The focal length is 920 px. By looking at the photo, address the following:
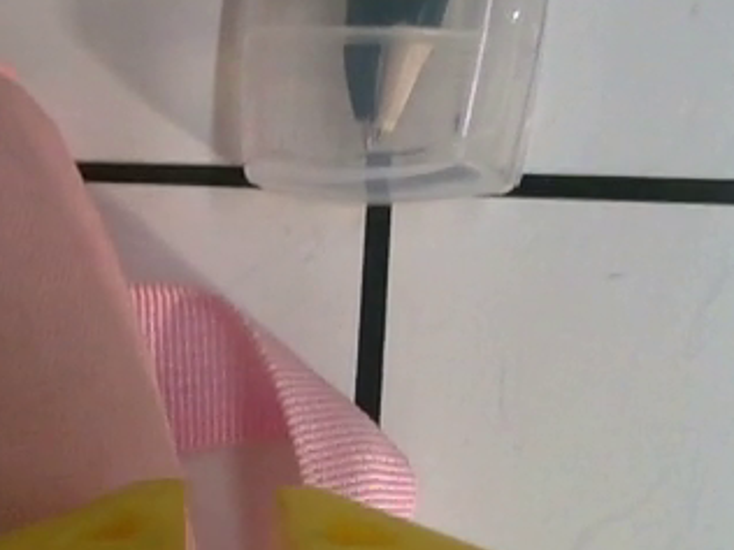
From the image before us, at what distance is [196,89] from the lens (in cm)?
15.4

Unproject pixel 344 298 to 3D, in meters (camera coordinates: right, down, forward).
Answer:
(-0.004, 0.004, 0.146)

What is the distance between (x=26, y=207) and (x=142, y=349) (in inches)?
0.90

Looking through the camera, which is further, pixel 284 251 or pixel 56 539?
pixel 284 251

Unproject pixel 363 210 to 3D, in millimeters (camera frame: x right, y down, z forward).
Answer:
(-1, -10, 148)

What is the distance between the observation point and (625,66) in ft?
0.484

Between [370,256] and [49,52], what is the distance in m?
0.069

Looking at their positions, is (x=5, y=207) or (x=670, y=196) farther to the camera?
(x=670, y=196)

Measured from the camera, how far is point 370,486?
0.133 m

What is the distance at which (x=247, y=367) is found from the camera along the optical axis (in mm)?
135

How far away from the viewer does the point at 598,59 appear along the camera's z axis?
0.485ft

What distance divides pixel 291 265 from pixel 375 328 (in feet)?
0.054

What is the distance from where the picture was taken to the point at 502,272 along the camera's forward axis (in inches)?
5.69

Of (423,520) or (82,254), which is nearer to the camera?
(82,254)

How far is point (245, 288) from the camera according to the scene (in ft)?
0.484

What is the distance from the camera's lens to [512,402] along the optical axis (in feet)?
0.465

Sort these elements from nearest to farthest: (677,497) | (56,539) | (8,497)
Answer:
1. (56,539)
2. (8,497)
3. (677,497)

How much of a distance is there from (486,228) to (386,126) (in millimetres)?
22

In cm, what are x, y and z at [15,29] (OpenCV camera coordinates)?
(-6.4, -4.5, 15.8)

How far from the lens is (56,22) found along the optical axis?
0.158m

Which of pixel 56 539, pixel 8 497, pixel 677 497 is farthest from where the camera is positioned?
pixel 677 497

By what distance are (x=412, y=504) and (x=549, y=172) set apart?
54 mm

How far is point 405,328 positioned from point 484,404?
16 millimetres
